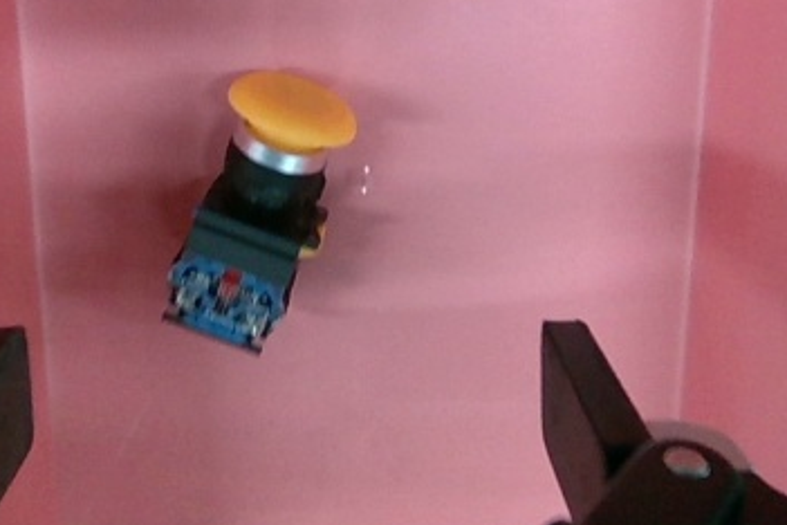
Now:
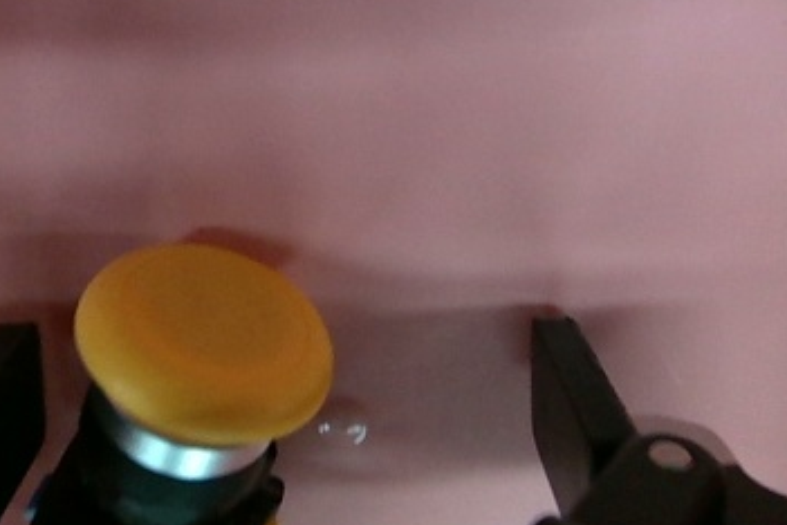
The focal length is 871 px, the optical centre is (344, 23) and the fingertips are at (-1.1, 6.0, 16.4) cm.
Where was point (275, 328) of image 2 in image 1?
[328, 103]
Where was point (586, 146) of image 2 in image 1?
[489, 23]
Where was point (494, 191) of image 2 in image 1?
[440, 48]
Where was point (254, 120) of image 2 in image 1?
[315, 10]
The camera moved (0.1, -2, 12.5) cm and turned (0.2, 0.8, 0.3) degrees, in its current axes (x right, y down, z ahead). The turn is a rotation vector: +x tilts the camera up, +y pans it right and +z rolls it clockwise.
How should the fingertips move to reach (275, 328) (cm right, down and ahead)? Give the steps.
In image 1: (328, 103)
Lens distortion: small
Without the rotation = (328, 103) rotated by (-0.2, -0.8, -0.3) degrees = (316, 106)
Disparity in y = 106 - 328 = -222 px
Pixels from centre = 106 - 23 = 83 px
Depth = (focal length * move down - pixels from centre * move ahead) / disparity = (871 * (-2) - 83 * 12.5) / (-222) = (-1742 - 1037.5) / (-222) = -2779.5 / (-222) = 12.5 cm
Right of the camera = (x - centre x) * depth / focal length = (275 - 344) * 12.5 / 871 = -1.0 cm
Down from the camera = (y - centre y) * depth / focal length = (328 - 23) * 12.5 / 871 = 4.4 cm
From the fingertips = (right, down, depth) - fingertips = (-1.0, 4.4, 12.5) - (-1.1, 6.0, 16.4) = (0.1, -1.6, -3.9) cm
Between the fingers? no
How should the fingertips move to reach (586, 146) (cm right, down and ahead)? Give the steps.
In image 1: (489, 23)
Lens distortion: small
Without the rotation = (489, 23) rotated by (-0.2, -0.8, -0.3) degrees = (477, 25)
Disparity in y = 25 - 146 = -121 px
Pixels from centre = 25 - 23 = 2 px
Depth = (focal length * move down - pixels from centre * move ahead) / disparity = (871 * (-2) - 2 * 12.5) / (-121) = (-1742 - 25) / (-121) = -1767 / (-121) = 14.6 cm
Right of the camera = (x - centre x) * depth / focal length = (586 - 344) * 14.6 / 871 = 4.1 cm
Down from the camera = (y - centre y) * depth / focal length = (146 - 23) * 14.6 / 871 = 2.1 cm
From the fingertips = (right, down, depth) - fingertips = (4.1, 2.1, 14.6) - (-1.1, 6.0, 16.4) = (5.2, -3.9, -1.8) cm
Between the fingers? no
